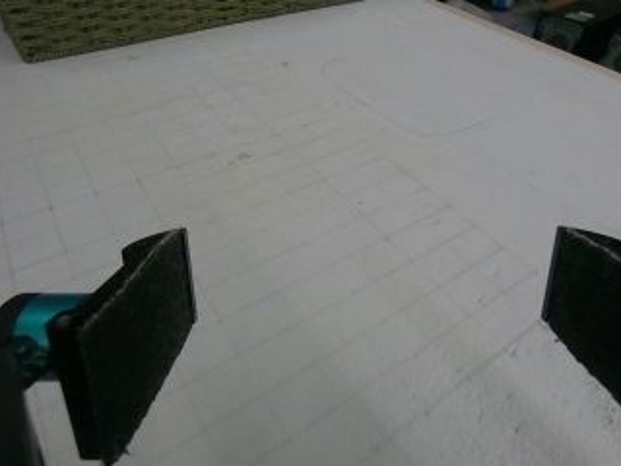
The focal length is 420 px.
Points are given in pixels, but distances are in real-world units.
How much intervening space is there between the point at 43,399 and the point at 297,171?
171mm

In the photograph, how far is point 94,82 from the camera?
344mm

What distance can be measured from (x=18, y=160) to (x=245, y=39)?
23.7 centimetres

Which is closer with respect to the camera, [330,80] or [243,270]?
[243,270]

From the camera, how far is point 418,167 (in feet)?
0.883

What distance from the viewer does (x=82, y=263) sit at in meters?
0.209

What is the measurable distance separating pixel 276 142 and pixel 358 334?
15.4 cm

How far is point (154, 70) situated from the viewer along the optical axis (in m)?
0.360

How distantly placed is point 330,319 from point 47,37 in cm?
35.3

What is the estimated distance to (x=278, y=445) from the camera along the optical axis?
150 millimetres

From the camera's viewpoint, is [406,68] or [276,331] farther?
[406,68]

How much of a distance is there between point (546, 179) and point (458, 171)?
0.181 feet

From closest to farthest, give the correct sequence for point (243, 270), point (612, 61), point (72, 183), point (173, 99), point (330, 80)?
point (243, 270) → point (72, 183) → point (173, 99) → point (330, 80) → point (612, 61)

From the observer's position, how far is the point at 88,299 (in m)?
0.069

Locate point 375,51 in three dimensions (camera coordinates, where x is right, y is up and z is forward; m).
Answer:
(0.063, 0.175, 0.403)

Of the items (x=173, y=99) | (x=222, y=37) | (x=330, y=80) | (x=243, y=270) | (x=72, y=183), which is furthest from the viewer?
(x=222, y=37)

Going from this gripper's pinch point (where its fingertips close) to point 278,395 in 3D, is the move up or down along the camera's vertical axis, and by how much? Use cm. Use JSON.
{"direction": "down", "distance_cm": 5.6}

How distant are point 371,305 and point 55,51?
1.176 feet

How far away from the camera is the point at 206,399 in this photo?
6.35 inches

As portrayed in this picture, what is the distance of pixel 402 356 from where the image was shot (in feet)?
0.574

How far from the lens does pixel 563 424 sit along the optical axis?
0.508ft

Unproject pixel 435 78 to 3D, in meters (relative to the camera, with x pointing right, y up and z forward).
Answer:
(0.110, 0.135, 0.364)

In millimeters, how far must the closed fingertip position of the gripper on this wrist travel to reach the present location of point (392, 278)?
98

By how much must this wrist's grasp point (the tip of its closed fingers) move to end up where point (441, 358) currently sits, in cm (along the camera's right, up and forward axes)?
(4.2, -4.6, 6.2)

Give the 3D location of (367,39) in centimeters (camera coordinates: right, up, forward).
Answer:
(5.8, 19.6, 42.4)

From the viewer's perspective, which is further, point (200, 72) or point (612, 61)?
point (612, 61)

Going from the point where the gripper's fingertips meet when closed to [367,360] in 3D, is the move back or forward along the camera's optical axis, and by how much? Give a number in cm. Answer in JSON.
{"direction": "forward", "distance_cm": 6.2}
